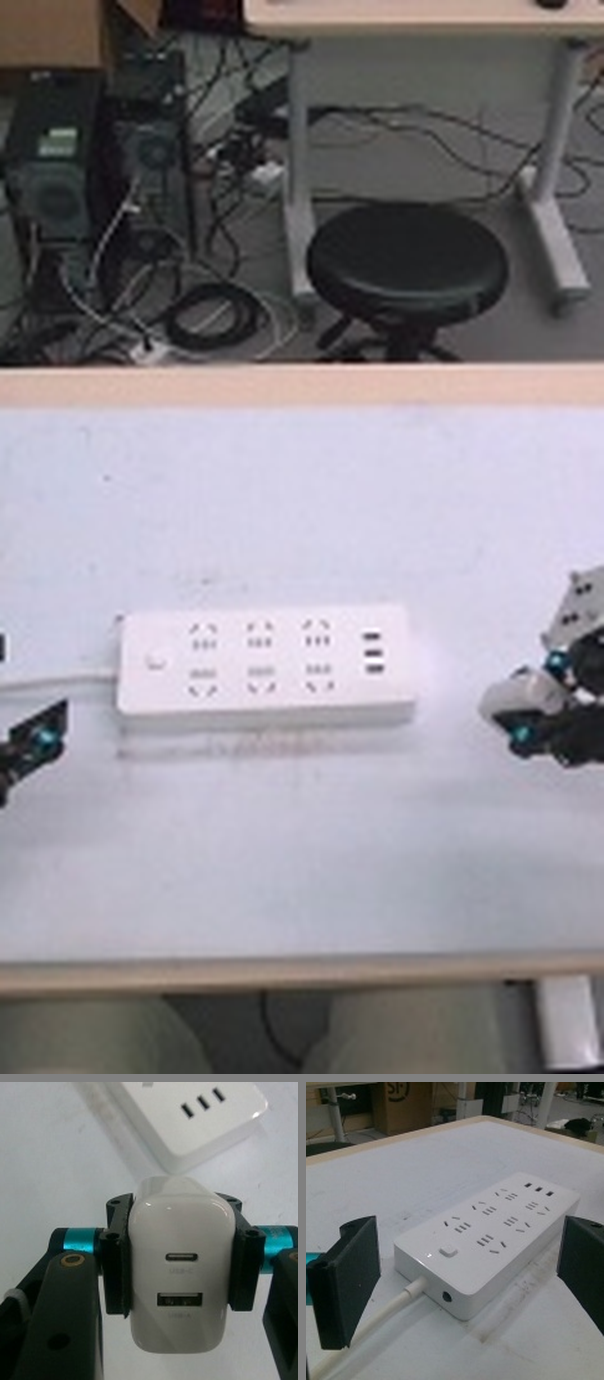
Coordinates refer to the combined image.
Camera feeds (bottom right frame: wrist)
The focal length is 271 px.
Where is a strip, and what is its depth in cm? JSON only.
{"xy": [486, 1241], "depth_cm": 23.3}
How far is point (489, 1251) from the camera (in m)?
0.224
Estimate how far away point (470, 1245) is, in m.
0.228
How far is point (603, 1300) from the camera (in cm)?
8.2
